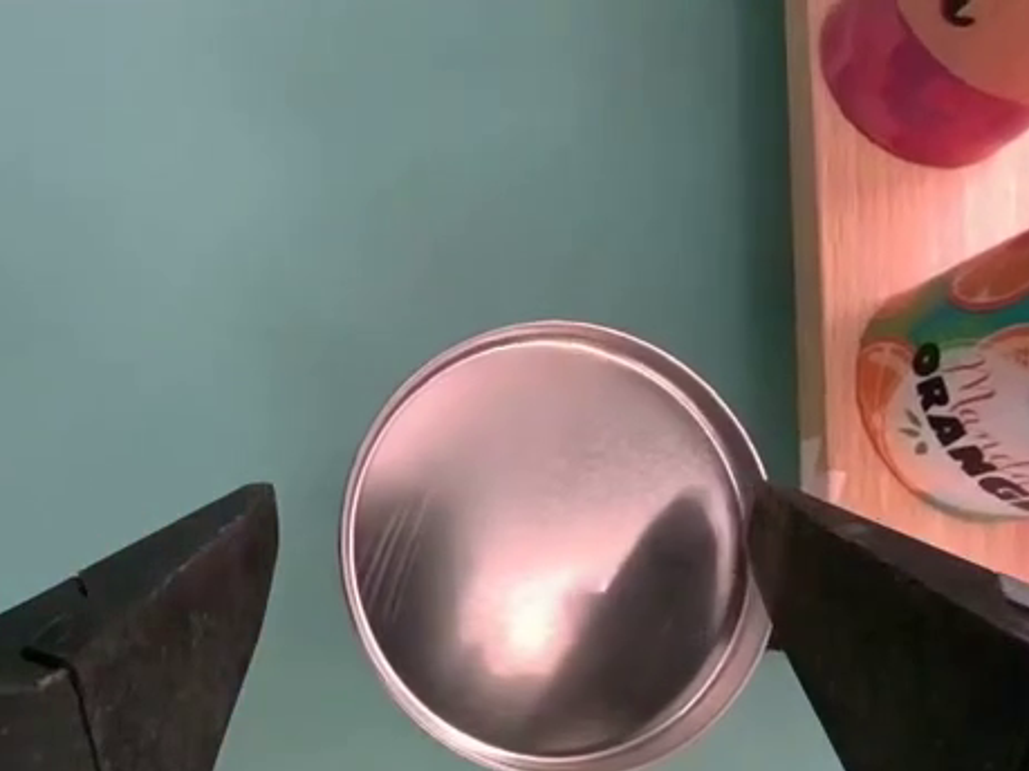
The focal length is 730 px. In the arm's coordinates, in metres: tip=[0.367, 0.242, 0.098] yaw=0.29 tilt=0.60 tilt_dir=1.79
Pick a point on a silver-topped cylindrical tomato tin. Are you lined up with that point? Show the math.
Silver-topped cylindrical tomato tin: pixel (548, 550)
Spot straight below the gripper: (527, 528)
Offset right in the picture ~ 0.004 m
Offset up in the picture ~ -0.003 m
Picture right, in the arm's axes = (cos(yaw), sin(yaw)) = (cos(0.29), sin(0.29)) = (0.958, 0.286)
Picture up, in the arm's axes = (-sin(yaw), cos(yaw)) = (-0.286, 0.958)
Move = offset right * picture right + offset up * picture up = 0.004 * (0.958, 0.286) + (-0.003) * (-0.286, 0.958) = (0.005, -0.002) m
Target = tip + move = (0.367, 0.242) + (0.005, -0.002) = (0.372, 0.240) m
Distance to move = sqrt(0.005**2 + (-0.002)**2) = 0.005 m
Lined up (within 0.02 m)? 0.005 < 0.02, so yes
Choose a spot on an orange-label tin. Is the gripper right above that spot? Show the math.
Orange-label tin: pixel (1025, 357)
Spot straight below the gripper: (527, 528)
Offset right in the picture ~ 0.098 m
Offset up in the picture ~ 0.033 m
Picture right, in the arm's axes = (cos(yaw), sin(yaw)) = (cos(0.29), sin(0.29)) = (0.958, 0.286)
Picture up, in the arm's axes = (-sin(yaw), cos(yaw)) = (-0.286, 0.958)
Move = offset right * picture right + offset up * picture up = 0.098 * (0.958, 0.286) + 0.033 * (-0.286, 0.958) = (0.084, 0.060) m
Target = tip + move = (0.367, 0.242) + (0.084, 0.060) = (0.451, 0.302) m
Distance to move = sqrt(0.084**2 + 0.060**2) = 0.103 m
Lined up (within 0.02 m)? 0.103 >= 0.02, so no
